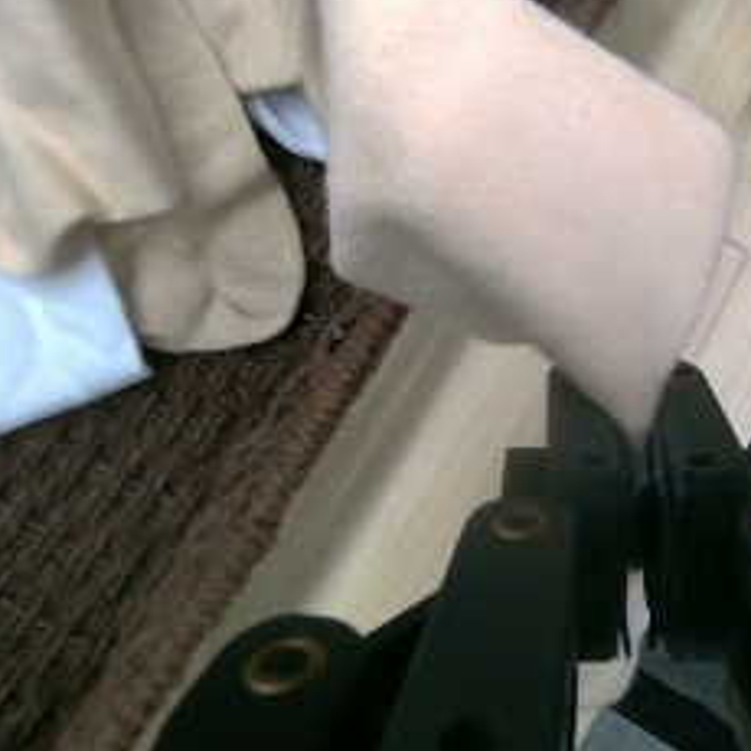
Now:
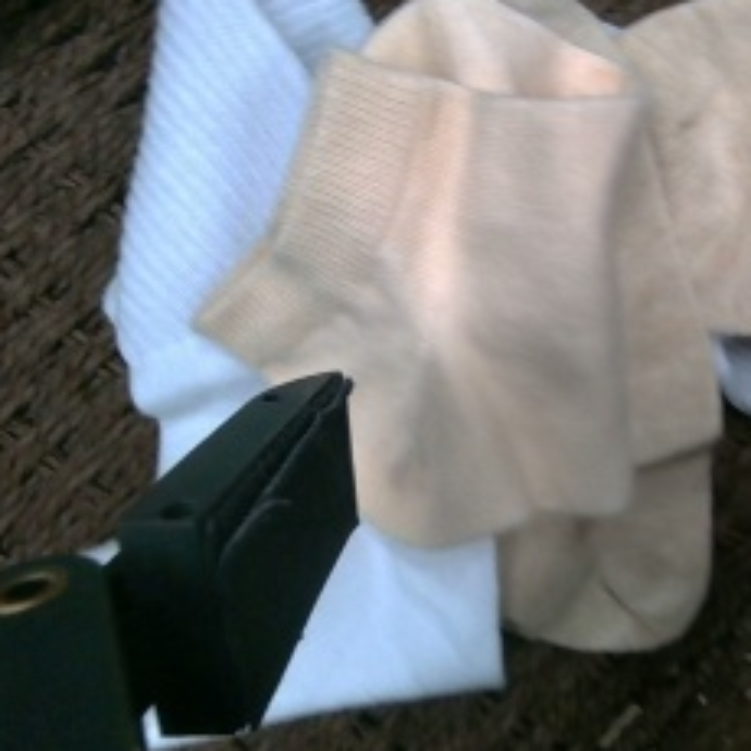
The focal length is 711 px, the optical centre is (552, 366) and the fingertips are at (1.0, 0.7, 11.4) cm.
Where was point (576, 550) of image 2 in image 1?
[192, 276]
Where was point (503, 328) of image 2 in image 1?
[24, 82]
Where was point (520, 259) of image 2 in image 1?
[12, 31]
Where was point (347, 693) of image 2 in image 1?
[32, 409]
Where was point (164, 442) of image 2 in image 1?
out of view
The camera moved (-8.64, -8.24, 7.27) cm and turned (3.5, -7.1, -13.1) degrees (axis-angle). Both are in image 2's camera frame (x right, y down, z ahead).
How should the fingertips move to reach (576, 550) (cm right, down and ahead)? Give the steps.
In image 1: (192, 276)
Lens distortion: small
Without the rotation = (192, 276) rotated by (-3.5, 7.1, 13.1) degrees = (321, 258)
Disparity in y = 258 - 550 = -292 px
Pixels from centre = 258 - 366 = -108 px
Depth = (focal length * move down - pixels from centre * move ahead) / disparity = (711 * (-8.24) - (-108) * 7.27) / (-292) = (-5858.64 - (-785.16)) / (-292) = -5073.48 / (-292) = 17.4 cm
Right of the camera = (x - centre x) * depth / focal length = (576 - 552) * 17.4 / 711 = 0.6 cm
Down from the camera = (y - centre y) * depth / focal length = (550 - 366) * 17.4 / 711 = 4.5 cm
From the fingertips = (right, down, depth) - fingertips = (0.6, 4.5, 17.4) - (1.0, 0.7, 11.4) = (-0.4, 3.8, 6.0) cm
Is that point where the fingertips would close? no
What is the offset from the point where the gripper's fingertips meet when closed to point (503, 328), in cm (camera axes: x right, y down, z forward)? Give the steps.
In image 1: (24, 82)
Lens distortion: small
Without the rotation = (24, 82) rotated by (-3.5, 7.1, 13.1) degrees = (224, 58)
Disparity in x = 224 - 503 = -279 px
Pixels from centre = 224 - 552 = -328 px
Depth = (focal length * move right - pixels from centre * move ahead) / disparity = (711 * (-8.64) - (-328) * 7.27) / (-279) = (-6143.04 - (-2384.56)) / (-279) = -3758.48 / (-279) = 13.5 cm
Right of the camera = (x - centre x) * depth / focal length = (503 - 552) * 13.5 / 711 = -0.9 cm
Down from the camera = (y - centre y) * depth / focal length = (328 - 366) * 13.5 / 711 = -0.7 cm
From the fingertips = (right, down, depth) - fingertips = (-0.9, -0.7, 13.5) - (1.0, 0.7, 11.4) = (-1.9, -1.4, 2.1) cm
Is that point where the fingertips would close? no
